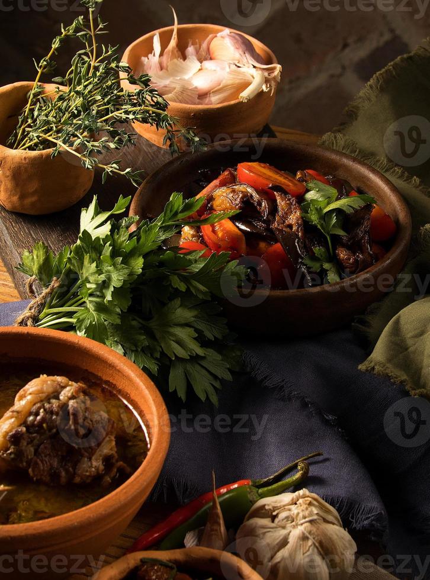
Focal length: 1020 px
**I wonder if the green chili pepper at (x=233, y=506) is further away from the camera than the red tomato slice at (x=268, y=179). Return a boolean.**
False

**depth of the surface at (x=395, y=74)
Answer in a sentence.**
The surface at (x=395, y=74) lies at roughly 0.84 m from the camera.

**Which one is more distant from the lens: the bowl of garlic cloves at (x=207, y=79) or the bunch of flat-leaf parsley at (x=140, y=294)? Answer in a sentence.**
From the camera's viewpoint, the farther of the bowl of garlic cloves at (x=207, y=79) and the bunch of flat-leaf parsley at (x=140, y=294) is the bowl of garlic cloves.

